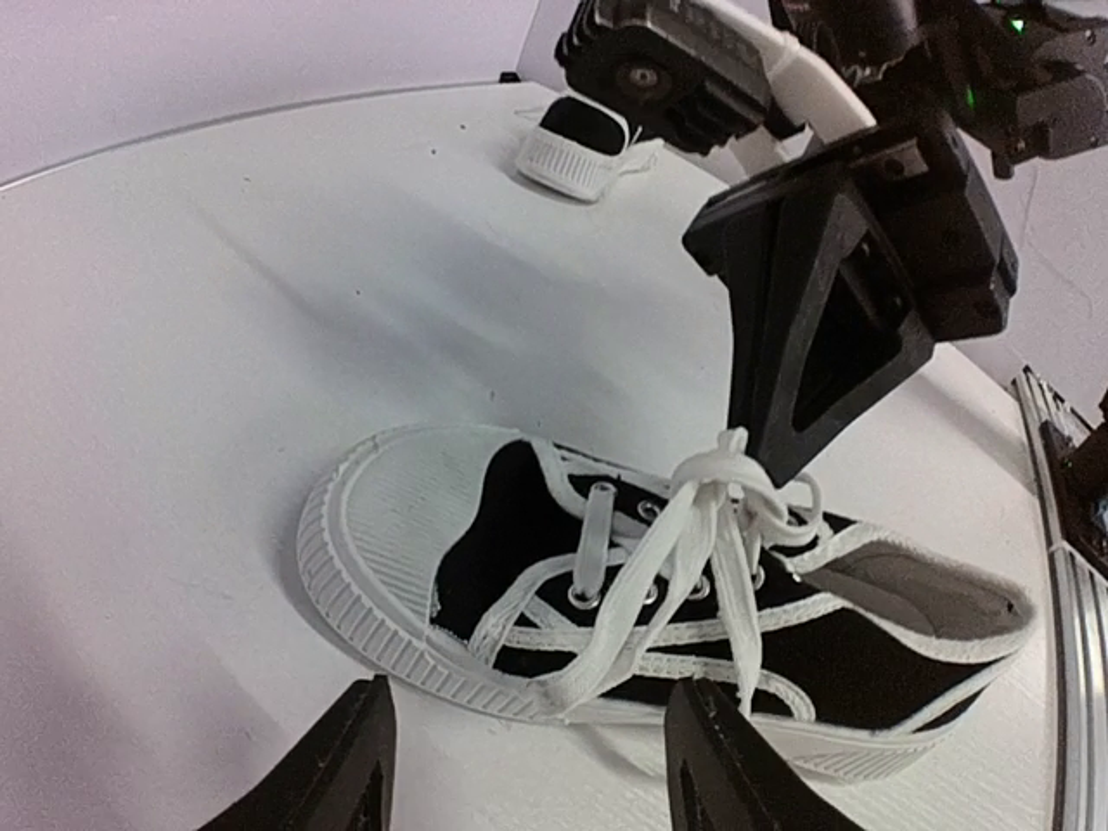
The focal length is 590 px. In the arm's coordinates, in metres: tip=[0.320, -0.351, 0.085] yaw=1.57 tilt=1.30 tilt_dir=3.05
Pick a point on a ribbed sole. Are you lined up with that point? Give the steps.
Ribbed sole: at (399, 644)
Going straight down, the gripper lands at: (455, 783)
Offset right in the picture ≈ -0.023 m
Offset up in the picture ≈ 0.027 m
Picture right, in the arm's axes = (cos(yaw), sin(yaw)) = (cos(1.57), sin(1.57)) = (0.001, 1.000)
Picture up, in the arm's axes = (-sin(yaw), cos(yaw)) = (-1.000, 0.001)
Move = offset right × picture right + offset up × picture up = -0.023 × (0.001, 1.000) + 0.027 × (-1.000, 0.001) = (-0.027, -0.023) m
New position = tip + move = (0.320, -0.351) + (-0.027, -0.023) = (0.293, -0.374) m
Length of the move = √((-0.027)² + (-0.023)²) = 0.035 m
Lined up (within 0.02 m)? 0.035 ≥ 0.02, so no
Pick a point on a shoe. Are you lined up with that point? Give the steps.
Shoe: at (528, 579)
Going straight down, the gripper lands at: (455, 783)
Offset right in the picture ≈ 0.007 m
Offset up in the picture ≈ 0.046 m
Picture right, in the arm's axes = (cos(yaw), sin(yaw)) = (cos(1.57), sin(1.57)) = (0.001, 1.000)
Picture up, in the arm's axes = (-sin(yaw), cos(yaw)) = (-1.000, 0.001)
Move = offset right × picture right + offset up × picture up = 0.007 × (0.001, 1.000) + 0.046 × (-1.000, 0.001) = (-0.046, 0.007) m
New position = tip + move = (0.320, -0.351) + (-0.046, 0.007) = (0.274, -0.344) m
Length of the move = √((-0.046)² + 0.007²) = 0.047 m
Lined up (within 0.02 m)? 0.047 ≥ 0.02, so no
